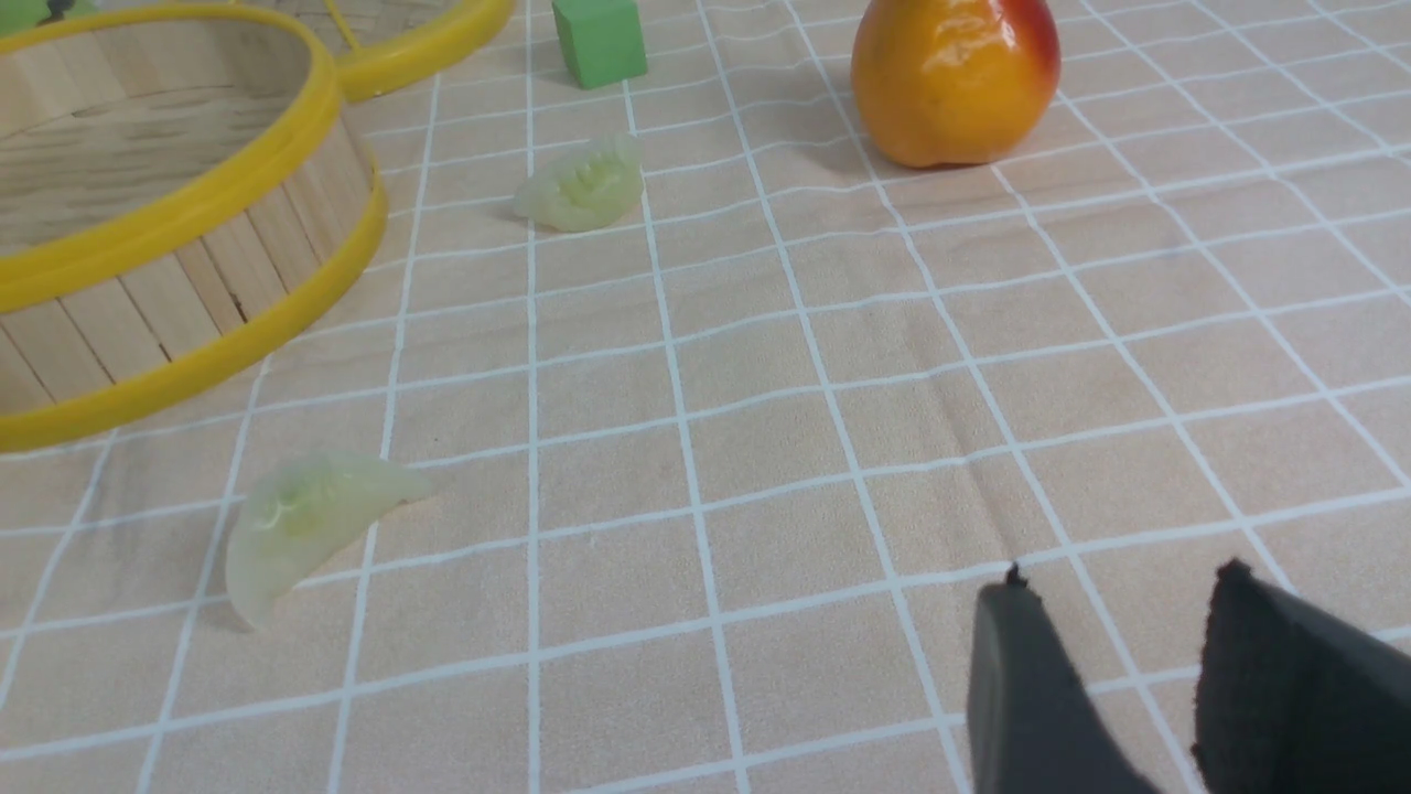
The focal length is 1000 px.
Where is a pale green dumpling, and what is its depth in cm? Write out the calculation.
Location: (580, 191)
Edges: (527, 218), (640, 164)
Size in the image = sqrt((640 - 527)^2 + (218 - 164)^2) = 125 px
Physical size ≈ 5.2 cm
Depth = focal length * physical size / size in the image = 1000 * 5.2 / 125 = 41.6 cm
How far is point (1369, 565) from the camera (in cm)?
25.5
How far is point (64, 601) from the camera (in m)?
0.293
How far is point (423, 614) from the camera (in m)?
0.277
